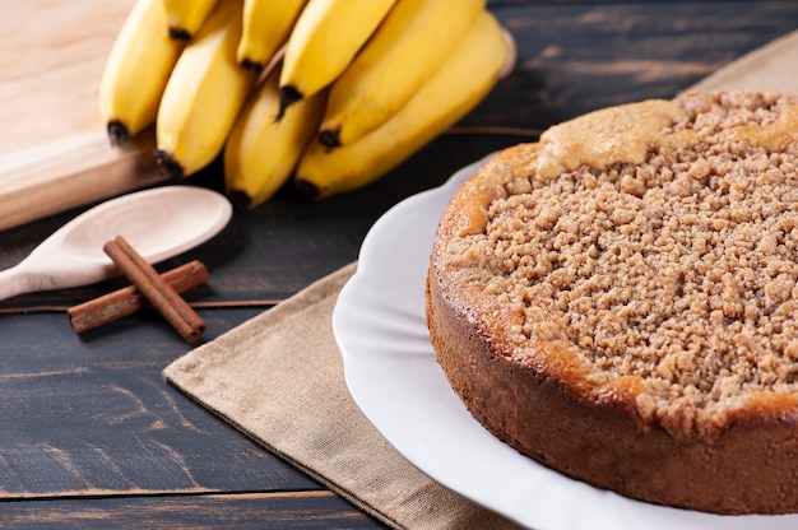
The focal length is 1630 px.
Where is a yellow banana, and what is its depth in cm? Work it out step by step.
Position in the image: (412, 117)
Edge pixels: (305, 196), (506, 41)
Size in the image = √((506 − 305)² + (196 − 41)²) = 254 px
True size ≈ 12.7 cm
Distance from the camera = focal length × true size ÷ size in the image = 1630 × 12.7 ÷ 254 = 81.5 cm
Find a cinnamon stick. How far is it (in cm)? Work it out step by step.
Position in the image: (131, 298)
Edge pixels: (69, 322), (207, 269)
Size in the image = √((207 − 69)² + (322 − 269)²) = 148 px
True size ≈ 6.6 cm
Distance from the camera = focal length × true size ÷ size in the image = 1630 × 6.6 ÷ 148 = 72.7 cm
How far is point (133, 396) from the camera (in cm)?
68.8
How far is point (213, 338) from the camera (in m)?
0.722
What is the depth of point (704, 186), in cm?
67.5
